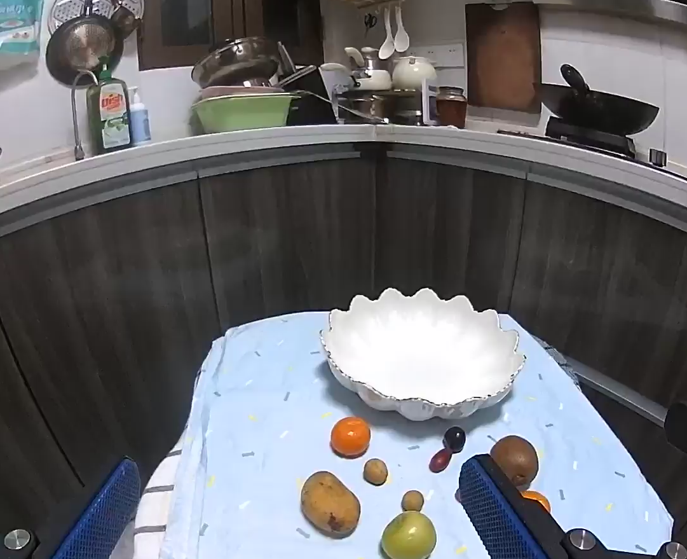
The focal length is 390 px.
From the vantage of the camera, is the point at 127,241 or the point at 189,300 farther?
the point at 189,300

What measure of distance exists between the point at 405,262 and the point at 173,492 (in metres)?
0.735

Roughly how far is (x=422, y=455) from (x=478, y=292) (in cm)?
47.4

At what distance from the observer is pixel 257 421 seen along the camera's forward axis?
0.455 m

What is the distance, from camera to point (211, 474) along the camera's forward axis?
370 millimetres

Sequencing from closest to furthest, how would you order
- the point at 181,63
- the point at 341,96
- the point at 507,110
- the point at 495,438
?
the point at 495,438
the point at 181,63
the point at 507,110
the point at 341,96

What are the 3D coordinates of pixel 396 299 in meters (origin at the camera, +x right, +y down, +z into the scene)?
(0.089, 0.032, 0.652)

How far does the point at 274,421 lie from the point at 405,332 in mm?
274

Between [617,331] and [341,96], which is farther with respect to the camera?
[341,96]

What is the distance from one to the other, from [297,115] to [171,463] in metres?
1.178

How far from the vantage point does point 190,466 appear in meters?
0.377

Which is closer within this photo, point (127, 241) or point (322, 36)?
point (127, 241)

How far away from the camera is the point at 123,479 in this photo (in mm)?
81

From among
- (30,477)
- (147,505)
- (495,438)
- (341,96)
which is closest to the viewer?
(147,505)

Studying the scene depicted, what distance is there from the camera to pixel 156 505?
324 millimetres

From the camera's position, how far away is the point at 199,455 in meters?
0.390

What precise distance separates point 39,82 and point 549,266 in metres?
1.306

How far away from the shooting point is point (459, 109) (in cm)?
115.1

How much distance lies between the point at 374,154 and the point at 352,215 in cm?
15.9

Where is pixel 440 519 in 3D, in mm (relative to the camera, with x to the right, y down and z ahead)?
(103, 231, 327)

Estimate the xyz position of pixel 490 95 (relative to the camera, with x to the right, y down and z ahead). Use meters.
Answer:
(0.494, -0.623, 1.138)

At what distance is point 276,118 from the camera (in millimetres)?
1038

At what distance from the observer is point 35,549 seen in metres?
0.046
